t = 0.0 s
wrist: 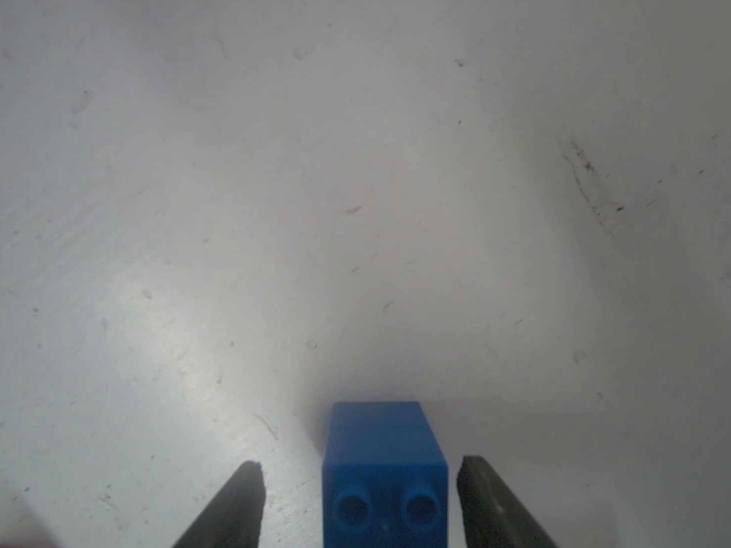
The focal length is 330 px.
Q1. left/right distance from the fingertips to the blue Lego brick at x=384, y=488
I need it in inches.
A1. Right: 0.4 inches.

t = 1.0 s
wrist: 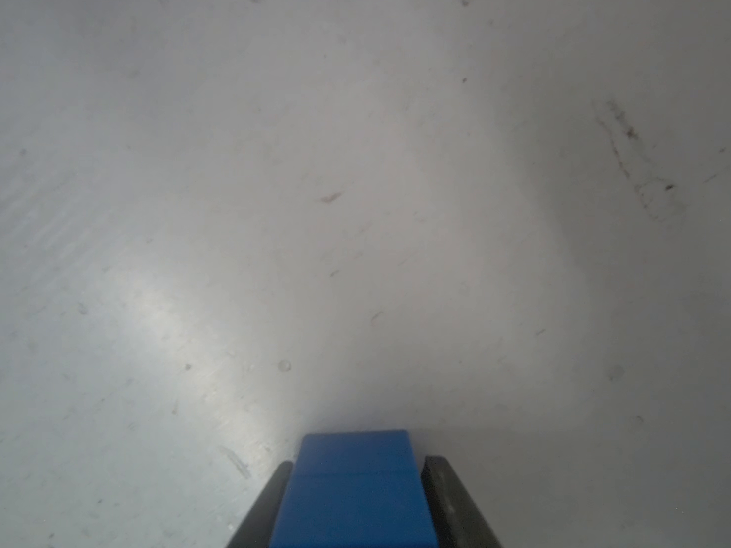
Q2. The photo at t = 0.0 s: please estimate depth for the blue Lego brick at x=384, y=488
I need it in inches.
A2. 3.3 inches.

